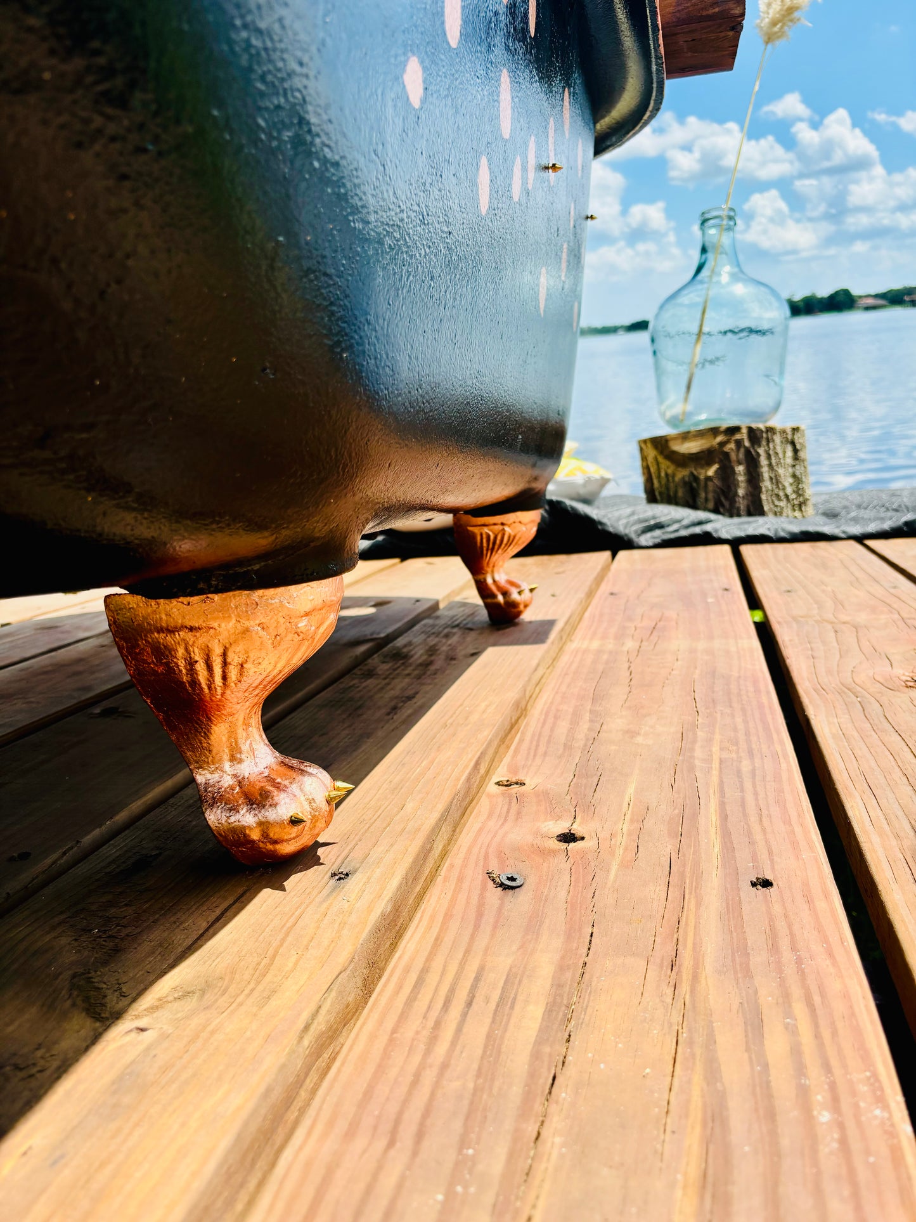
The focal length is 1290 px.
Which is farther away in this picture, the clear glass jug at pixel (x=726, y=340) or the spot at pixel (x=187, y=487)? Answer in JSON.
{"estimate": "clear glass jug at pixel (x=726, y=340)"}

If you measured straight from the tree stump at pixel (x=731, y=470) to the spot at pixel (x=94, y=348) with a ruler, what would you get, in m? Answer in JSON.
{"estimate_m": 1.671}

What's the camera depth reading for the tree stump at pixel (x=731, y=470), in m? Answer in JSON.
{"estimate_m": 2.425}

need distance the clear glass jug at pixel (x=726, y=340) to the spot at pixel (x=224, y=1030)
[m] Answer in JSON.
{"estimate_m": 1.888}

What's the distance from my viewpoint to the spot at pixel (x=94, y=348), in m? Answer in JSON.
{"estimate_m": 0.949}

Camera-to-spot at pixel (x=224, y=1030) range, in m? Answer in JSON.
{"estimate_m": 0.982}

